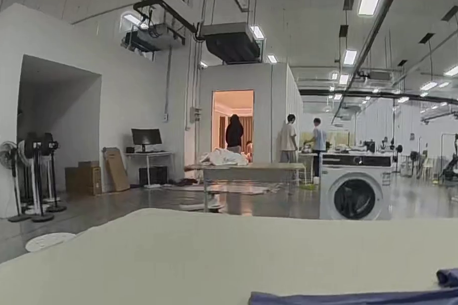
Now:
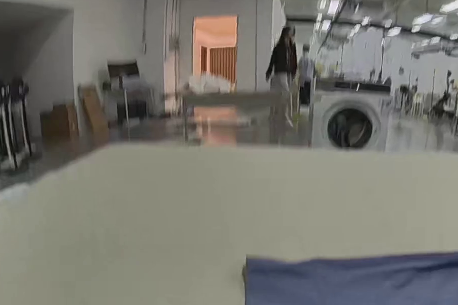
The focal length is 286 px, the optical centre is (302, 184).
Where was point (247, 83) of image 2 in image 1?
[263, 153]
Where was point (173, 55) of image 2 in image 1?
[193, 125]
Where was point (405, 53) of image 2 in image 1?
[415, 119]
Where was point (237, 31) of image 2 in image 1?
[253, 103]
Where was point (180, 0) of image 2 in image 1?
[200, 73]
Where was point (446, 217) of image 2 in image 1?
[409, 269]
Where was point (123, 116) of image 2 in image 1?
[144, 180]
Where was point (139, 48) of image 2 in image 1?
[161, 117]
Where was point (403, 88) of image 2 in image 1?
[414, 154]
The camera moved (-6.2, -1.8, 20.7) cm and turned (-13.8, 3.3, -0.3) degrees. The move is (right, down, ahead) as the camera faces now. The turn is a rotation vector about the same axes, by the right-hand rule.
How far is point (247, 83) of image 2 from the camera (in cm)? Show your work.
In image 1: (263, 153)
Lens distortion: too large to triangulate
Depth by eye ≈ 658.7 cm
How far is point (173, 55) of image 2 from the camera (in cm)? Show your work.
In image 1: (193, 125)
Lens distortion: too large to triangulate
Depth by eye ≈ 600.7 cm
